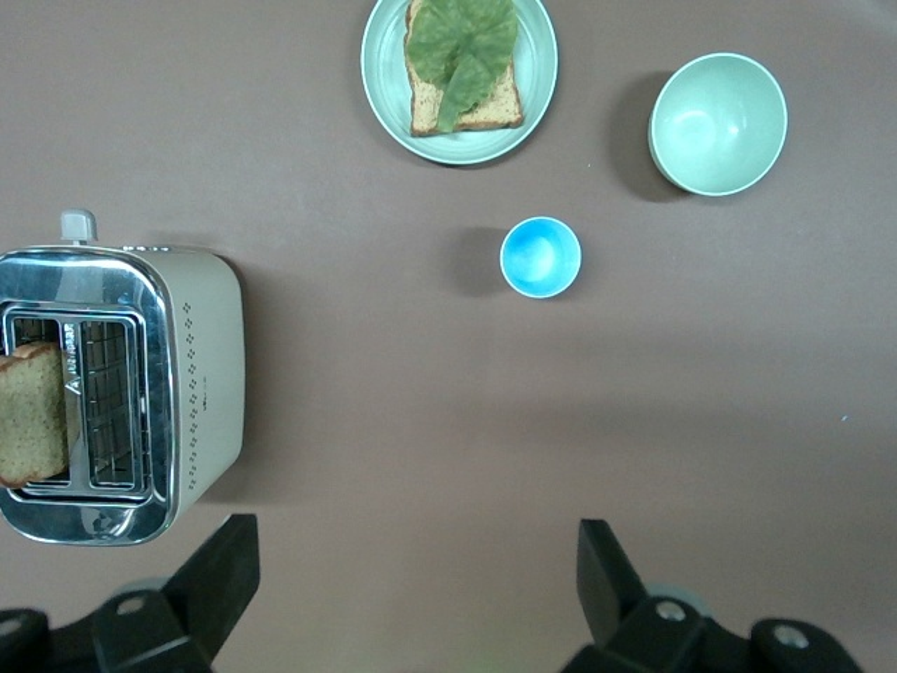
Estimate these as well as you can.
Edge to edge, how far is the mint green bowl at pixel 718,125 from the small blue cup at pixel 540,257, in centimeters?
Around 10.8 cm.

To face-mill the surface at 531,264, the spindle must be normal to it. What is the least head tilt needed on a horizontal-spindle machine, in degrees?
Around 84°.

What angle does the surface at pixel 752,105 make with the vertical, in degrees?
Around 37°.

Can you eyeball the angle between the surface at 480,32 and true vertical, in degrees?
Around 88°.

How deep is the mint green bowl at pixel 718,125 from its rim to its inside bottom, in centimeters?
Around 3.9 cm.

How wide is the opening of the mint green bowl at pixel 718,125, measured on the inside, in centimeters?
Around 12.6 cm.

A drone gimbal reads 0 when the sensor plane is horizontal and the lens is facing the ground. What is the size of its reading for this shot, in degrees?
Around 8°.

